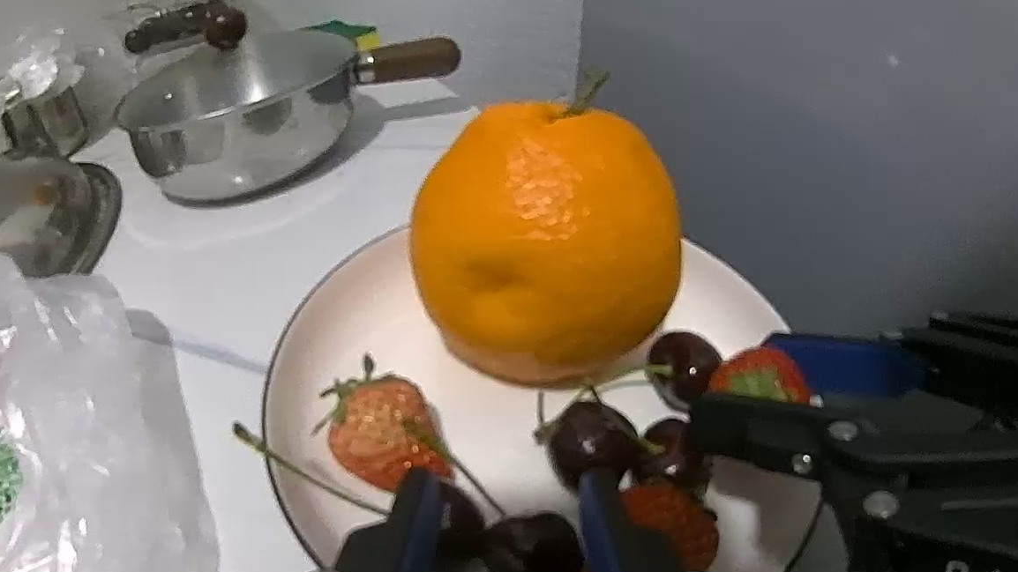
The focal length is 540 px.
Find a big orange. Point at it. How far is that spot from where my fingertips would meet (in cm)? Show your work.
Where the fingertips would meet: pixel (502, 492), depth ≈ 13.1 cm
Big orange: pixel (547, 241), depth ≈ 14.2 cm
Ahead = object depth − fingertip depth = 14.2 − 13.1 = 1.1 cm
Right of the fingertips ≈ 1.2 cm
Down from the fingertips ≈ -6.4 cm
Total distance = √(ahead² + right² + down²) = √(1.1² + 1.2² + (-6.4)²) = 6.6 cm
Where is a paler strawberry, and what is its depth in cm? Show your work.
Pixel: (379, 429)
Edges: (327, 444), (432, 407)
Size in pixels = √((432 − 327)² + (444 − 407)²) = 111 px
Real size ≈ 3.3 cm
Distance from the camera = focal length × real size ÷ size in pixels = 540 × 3.3 ÷ 111 = 16.1 cm
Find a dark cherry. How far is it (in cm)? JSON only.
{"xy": [537, 548], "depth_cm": 13.1}
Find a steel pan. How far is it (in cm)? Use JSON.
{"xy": [241, 126], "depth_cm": 24.8}
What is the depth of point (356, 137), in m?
0.346
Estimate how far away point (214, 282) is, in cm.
24.4
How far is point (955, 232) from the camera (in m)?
0.238
